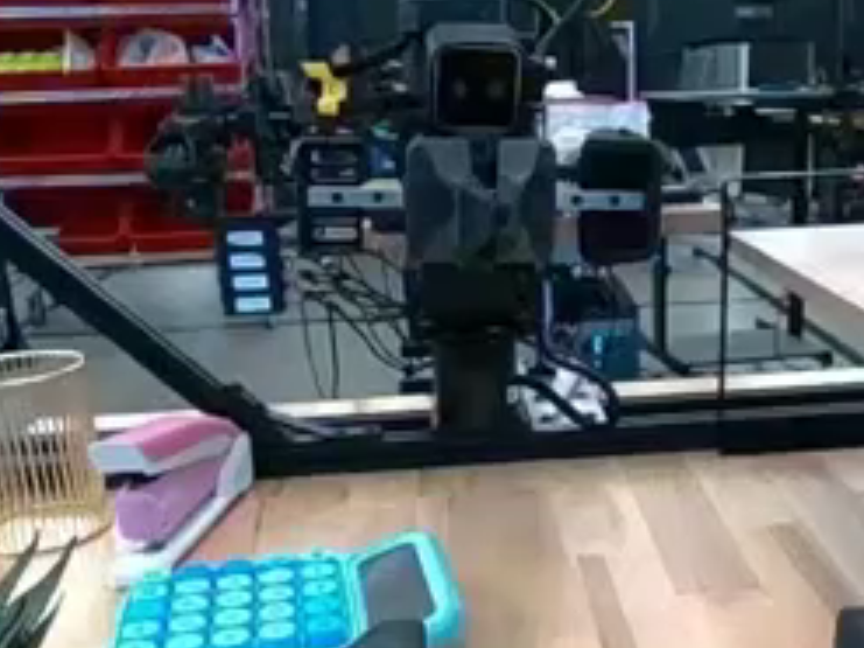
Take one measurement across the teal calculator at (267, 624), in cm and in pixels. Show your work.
Actual size ~ 14.9 cm
Endpoints: (110, 647), (456, 598)
Apparent size = sqrt((456 - 110)**2 + (647 - 598)**2) = 349 px
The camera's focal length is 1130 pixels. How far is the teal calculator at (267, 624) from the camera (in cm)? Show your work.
Distance from the camera = focal length * actual size / apparent size = 1130 * 14.9 / 349 = 48.2 cm
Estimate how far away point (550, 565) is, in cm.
59.5
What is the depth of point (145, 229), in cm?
514.5
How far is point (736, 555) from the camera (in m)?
0.598
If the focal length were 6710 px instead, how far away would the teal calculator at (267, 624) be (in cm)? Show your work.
Distance from the camera = focal length * actual size / apparent size = 6710 * 14.9 / 349 = 286.5 cm
